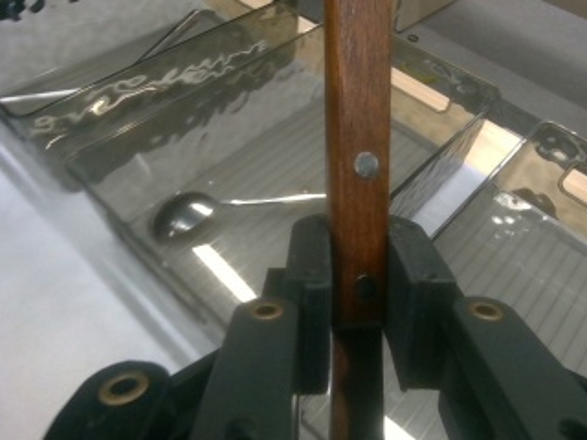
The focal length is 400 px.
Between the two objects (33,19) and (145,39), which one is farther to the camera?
(145,39)

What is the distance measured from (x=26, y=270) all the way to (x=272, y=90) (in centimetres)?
22.3

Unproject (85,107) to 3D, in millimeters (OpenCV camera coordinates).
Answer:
(-141, -77, 280)

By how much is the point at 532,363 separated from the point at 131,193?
27.9cm

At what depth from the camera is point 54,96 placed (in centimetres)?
37.9

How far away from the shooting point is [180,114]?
27.8 centimetres

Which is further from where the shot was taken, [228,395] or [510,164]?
[510,164]

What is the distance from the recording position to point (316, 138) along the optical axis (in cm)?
35.8

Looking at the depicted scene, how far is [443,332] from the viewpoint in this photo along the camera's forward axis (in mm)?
69

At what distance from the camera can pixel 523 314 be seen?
0.264m

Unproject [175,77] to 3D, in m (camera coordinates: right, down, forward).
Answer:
(-0.092, -0.112, 0.319)

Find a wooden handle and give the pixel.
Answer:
[356, 165]

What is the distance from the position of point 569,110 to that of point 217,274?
5.662ft

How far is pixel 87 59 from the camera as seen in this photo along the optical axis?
41.5cm

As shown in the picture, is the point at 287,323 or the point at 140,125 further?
the point at 140,125

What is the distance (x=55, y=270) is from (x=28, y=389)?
0.077 meters

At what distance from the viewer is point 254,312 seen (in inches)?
2.65

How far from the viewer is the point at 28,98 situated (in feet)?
1.236
